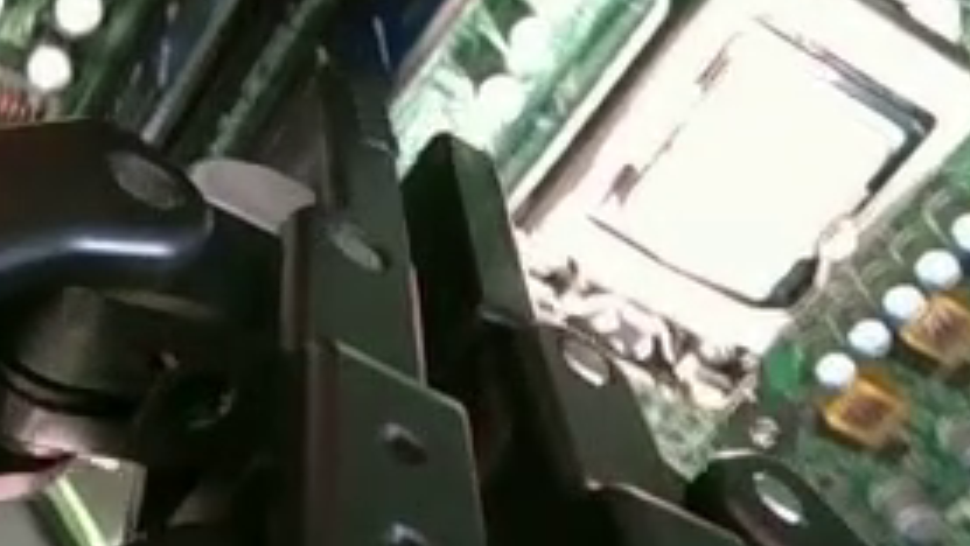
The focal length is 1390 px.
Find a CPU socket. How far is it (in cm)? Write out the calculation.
Pixel: (789, 110)
Edges: (624, 298), (884, 0)
Size in pixels = sqrt((884 - 624)**2 + (298 - 0)**2) = 395 px
Physical size ~ 5.5 cm
Distance from the camera = focal length * physical size / size in pixels = 1390 * 5.5 / 395 = 19.4 cm
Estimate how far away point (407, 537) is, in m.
0.087
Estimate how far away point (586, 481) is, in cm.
10.9
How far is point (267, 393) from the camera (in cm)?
10.9
